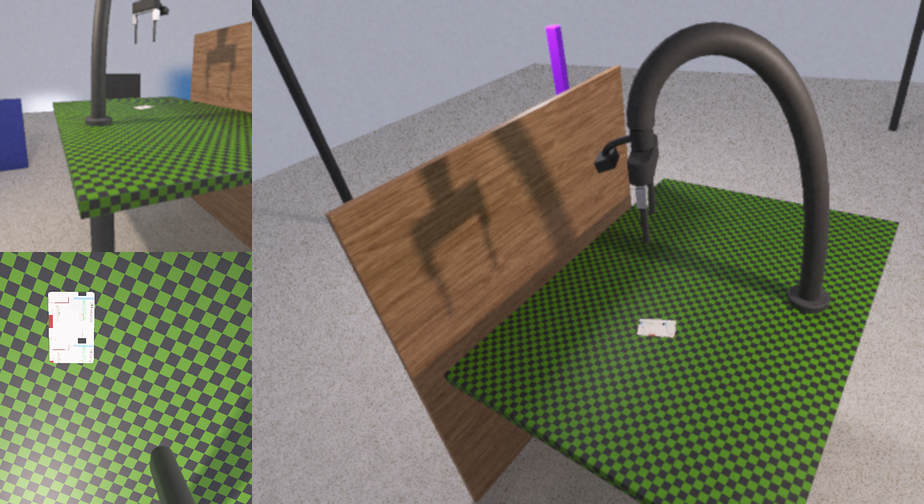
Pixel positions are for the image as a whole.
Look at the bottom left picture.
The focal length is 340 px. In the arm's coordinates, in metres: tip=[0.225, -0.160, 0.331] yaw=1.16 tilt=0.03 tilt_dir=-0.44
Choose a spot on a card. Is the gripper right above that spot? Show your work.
Card: pixel (71, 327)
Spot straight below the gripper: (68, 326)
Error right in the image: about 0.004 m
Error up in the image: about -0.001 m
Image right, in the arm's axes = (cos(yaw), sin(yaw)) = (cos(1.16), sin(1.16)) = (0.399, 0.917)
Image up, in the arm's axes = (-sin(yaw), cos(yaw)) = (-0.917, 0.399)
Move = error right * image right + error up * image up = 0.004 * (0.399, 0.917) + (-0.001) * (-0.917, 0.399) = (0.003, 0.003) m
Goal = tip + move = (0.225, -0.160) + (0.003, 0.003) = (0.228, -0.157) m
Distance to move = sqrt(0.003^2 + 0.003^2) = 0.004 m
Lined up (within 0.02 m)? 0.004 < 0.02, so yes
